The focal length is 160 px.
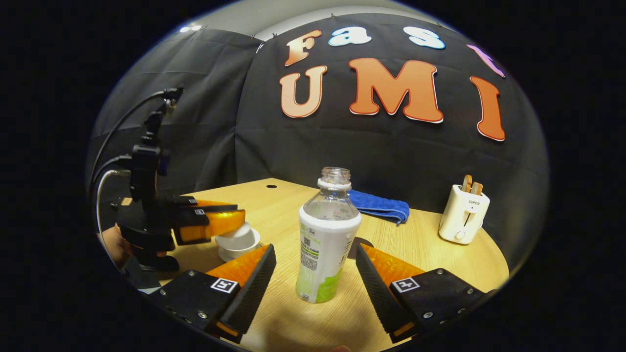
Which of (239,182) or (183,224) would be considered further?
(239,182)

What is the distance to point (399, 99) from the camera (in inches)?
17.11

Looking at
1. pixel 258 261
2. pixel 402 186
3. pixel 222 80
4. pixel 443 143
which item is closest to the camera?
pixel 258 261

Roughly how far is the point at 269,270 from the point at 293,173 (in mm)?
672

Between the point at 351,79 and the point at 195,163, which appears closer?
the point at 351,79

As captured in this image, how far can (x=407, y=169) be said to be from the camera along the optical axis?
49.2cm

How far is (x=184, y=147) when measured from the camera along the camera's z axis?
0.695 metres

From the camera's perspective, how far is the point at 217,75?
66.5 cm

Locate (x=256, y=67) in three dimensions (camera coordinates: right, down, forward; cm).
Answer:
(-40.4, -88.3, 77.1)

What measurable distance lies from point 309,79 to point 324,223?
0.753 m

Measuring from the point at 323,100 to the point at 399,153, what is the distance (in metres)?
0.393

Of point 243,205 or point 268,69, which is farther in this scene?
point 268,69

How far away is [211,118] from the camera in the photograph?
29.91 inches

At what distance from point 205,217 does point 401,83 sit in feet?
2.236

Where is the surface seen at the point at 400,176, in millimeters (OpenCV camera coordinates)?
(309, -13, 514)

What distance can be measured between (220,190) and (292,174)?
361 millimetres

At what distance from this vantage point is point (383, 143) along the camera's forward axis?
51.8 centimetres

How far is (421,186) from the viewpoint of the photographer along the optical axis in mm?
480

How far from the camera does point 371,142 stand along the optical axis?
54.0 centimetres

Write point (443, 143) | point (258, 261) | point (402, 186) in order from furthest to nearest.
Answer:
point (402, 186) > point (443, 143) > point (258, 261)

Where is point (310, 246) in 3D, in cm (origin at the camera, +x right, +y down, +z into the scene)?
(-0.4, 6.9, 13.3)

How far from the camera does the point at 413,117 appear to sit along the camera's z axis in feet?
1.401

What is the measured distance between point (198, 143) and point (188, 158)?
0.399ft
